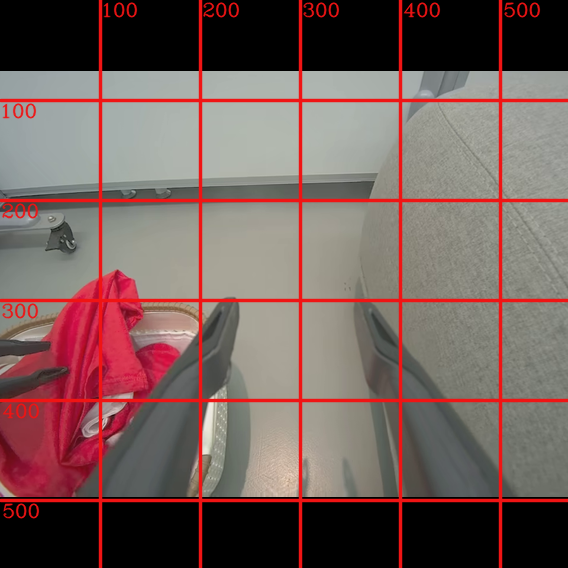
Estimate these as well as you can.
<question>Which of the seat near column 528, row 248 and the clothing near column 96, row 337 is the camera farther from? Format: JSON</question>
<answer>{"answer": "clothing"}</answer>
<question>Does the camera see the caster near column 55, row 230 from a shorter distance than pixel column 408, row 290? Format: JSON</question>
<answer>{"answer": false}</answer>
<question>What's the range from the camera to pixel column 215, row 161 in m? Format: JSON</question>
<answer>{"answer_m": 0.603}</answer>
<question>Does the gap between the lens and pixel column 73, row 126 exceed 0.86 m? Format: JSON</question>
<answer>{"answer": false}</answer>
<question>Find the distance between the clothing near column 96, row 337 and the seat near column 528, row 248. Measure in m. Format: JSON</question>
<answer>{"answer_m": 0.378}</answer>
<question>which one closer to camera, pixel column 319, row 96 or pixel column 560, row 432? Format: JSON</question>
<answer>{"answer": "pixel column 560, row 432"}</answer>
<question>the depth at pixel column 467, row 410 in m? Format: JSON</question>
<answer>{"answer_m": 0.159}</answer>
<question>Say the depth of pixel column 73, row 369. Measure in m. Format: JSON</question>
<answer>{"answer_m": 0.295}</answer>
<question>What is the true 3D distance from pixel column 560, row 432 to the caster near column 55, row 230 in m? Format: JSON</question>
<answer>{"answer_m": 0.784}</answer>
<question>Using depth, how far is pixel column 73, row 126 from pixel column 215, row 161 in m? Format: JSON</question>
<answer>{"answer_m": 0.276}</answer>
